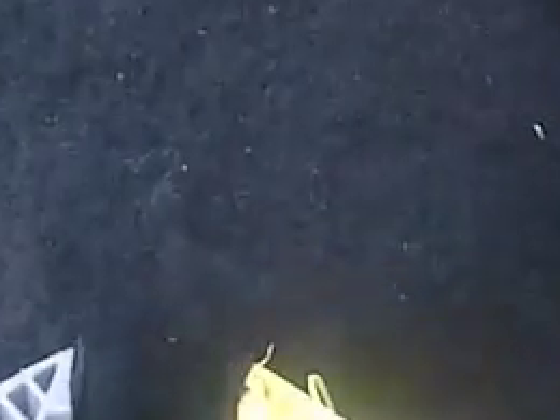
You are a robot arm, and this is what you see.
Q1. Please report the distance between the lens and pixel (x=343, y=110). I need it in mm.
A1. Maybe 138 mm.

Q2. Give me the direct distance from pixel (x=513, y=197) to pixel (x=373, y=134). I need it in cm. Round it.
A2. ~2 cm

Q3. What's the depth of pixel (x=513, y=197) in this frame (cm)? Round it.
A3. About 14 cm.

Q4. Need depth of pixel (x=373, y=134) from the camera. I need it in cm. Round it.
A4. Roughly 14 cm.

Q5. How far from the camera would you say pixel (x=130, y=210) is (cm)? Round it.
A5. It's 14 cm away.

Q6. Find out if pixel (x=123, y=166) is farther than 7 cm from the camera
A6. yes

